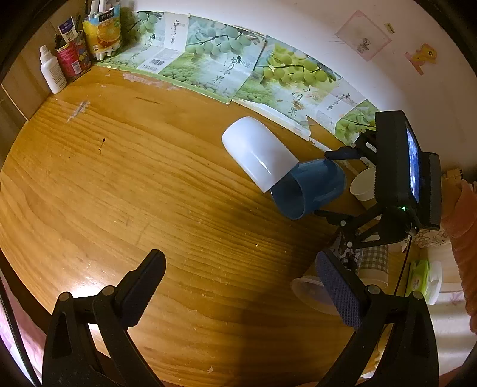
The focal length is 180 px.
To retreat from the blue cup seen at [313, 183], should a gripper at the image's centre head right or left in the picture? Left.
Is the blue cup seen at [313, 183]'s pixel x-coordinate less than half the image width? No.
